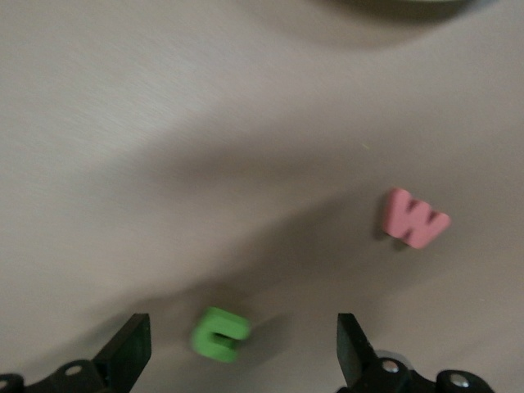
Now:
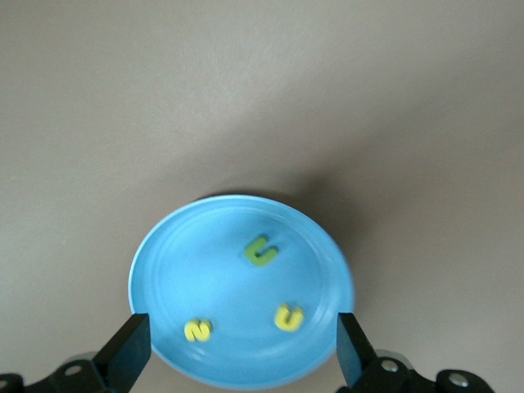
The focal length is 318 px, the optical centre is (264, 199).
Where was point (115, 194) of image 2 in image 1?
out of view
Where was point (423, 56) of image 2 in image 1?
[71, 175]
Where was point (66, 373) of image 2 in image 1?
on the gripper
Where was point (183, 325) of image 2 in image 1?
out of view
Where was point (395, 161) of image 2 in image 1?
[30, 338]
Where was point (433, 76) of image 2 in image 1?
[91, 210]
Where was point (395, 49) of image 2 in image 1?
[18, 157]
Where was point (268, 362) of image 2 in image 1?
out of view
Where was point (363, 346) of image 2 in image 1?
on the gripper
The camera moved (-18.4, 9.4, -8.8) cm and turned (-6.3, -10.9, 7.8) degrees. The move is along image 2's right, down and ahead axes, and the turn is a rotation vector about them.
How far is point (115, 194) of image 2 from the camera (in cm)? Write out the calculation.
In image 1: out of view, so can't triangulate
Depth by eye ≈ 27.8 cm
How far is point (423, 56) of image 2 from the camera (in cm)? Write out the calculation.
In image 1: (71, 175)
Lens distortion: small
Corrected for the turn = (71, 175) rotated by (6.3, 10.9, -7.8) degrees = (141, 164)
Shift in x = 141 - 423 = -282 px
Pixels from centre = 141 - 264 = -123 px
Depth = (focal length × move right - pixels from centre × move ahead) / shift = (318 × (-18.4) - (-123) × (-8.8)) / (-282) = (-5851.2 - 1082.4) / (-282) = -6933.6 / (-282) = 24.6 cm
